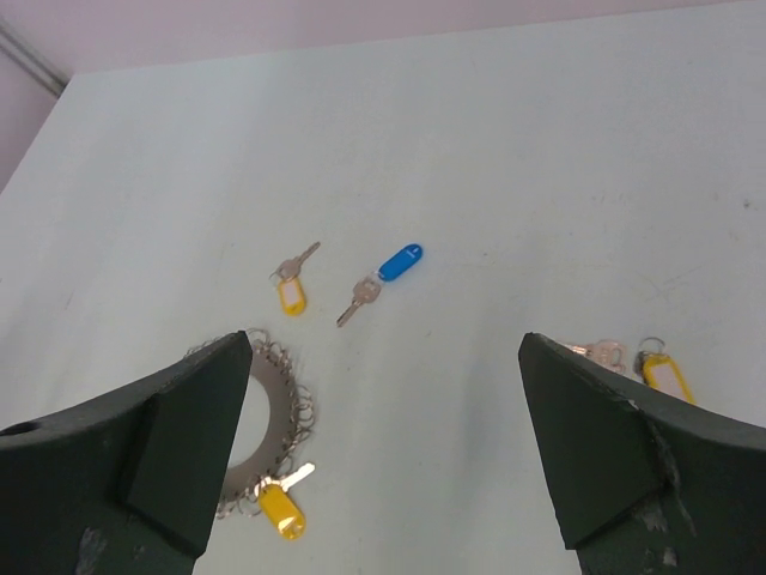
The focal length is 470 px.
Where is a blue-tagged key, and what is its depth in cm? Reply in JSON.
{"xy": [411, 254], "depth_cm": 43.7}
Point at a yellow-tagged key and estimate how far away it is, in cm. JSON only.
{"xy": [291, 290], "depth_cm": 46.3}
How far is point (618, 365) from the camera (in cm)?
35.4
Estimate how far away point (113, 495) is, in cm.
7.7
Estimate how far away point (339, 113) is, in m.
0.556
